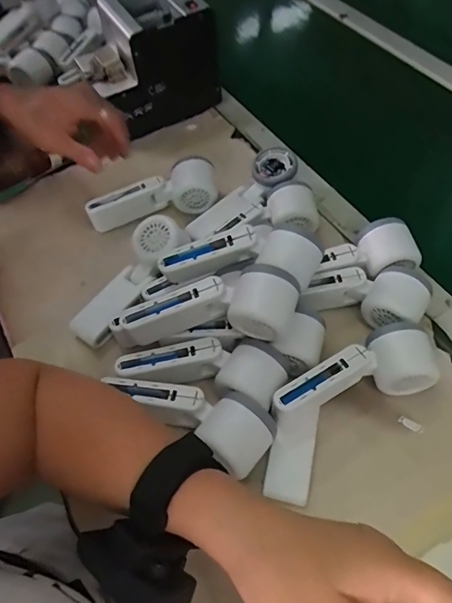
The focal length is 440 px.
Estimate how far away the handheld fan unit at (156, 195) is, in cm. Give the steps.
Endpoints: (91, 224), (213, 170)
Actual span ≈ 17.5 cm
Span in the image = √((213 − 91)² + (224 − 170)²) = 133 px
Distance = focal length × actual span ÷ span in the image = 440 × 17.5 ÷ 133 = 57.9 cm
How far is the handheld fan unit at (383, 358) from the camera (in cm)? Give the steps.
Endpoints: (273, 396), (433, 351)
Actual span ≈ 16.2 cm
Span in the image = √((433 − 273)² + (396 − 351)²) = 166 px
Distance = focal length × actual span ÷ span in the image = 440 × 16.2 ÷ 166 = 42.9 cm
